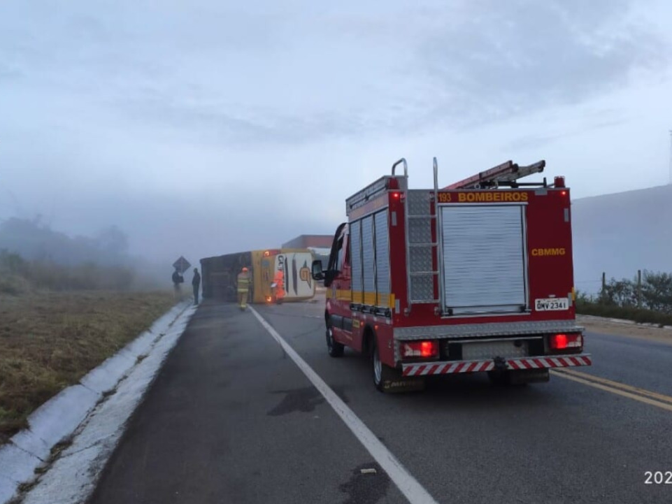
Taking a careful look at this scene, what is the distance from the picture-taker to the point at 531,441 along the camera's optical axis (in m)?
6.14

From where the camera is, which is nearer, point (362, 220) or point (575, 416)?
point (575, 416)

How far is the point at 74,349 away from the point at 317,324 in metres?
9.27

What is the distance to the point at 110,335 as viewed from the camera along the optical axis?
15434mm

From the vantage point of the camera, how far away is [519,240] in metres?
8.02

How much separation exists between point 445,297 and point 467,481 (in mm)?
3022

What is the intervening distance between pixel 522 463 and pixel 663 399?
10.5 feet

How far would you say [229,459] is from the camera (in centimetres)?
609

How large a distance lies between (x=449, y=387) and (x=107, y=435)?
4.45 metres

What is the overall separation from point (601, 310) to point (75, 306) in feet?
58.5

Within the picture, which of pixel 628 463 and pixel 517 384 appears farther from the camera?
pixel 517 384

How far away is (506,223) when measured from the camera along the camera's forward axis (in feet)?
26.3

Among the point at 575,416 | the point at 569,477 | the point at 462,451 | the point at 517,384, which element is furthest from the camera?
the point at 517,384

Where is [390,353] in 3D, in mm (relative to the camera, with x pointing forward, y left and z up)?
(7883, -652, -1210)

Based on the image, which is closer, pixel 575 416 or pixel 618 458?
pixel 618 458

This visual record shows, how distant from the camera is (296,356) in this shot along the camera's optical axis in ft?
43.0

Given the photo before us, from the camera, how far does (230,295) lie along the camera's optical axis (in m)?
40.0

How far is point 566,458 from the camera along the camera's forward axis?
18.1 feet

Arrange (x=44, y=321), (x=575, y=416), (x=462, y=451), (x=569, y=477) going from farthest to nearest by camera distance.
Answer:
(x=44, y=321) → (x=575, y=416) → (x=462, y=451) → (x=569, y=477)

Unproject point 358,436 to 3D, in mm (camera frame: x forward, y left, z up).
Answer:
(6637, -226, -1851)

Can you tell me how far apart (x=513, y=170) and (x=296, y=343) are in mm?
8605

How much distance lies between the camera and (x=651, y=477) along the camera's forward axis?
16.2ft

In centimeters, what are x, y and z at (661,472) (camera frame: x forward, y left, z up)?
(504, -251, -170)
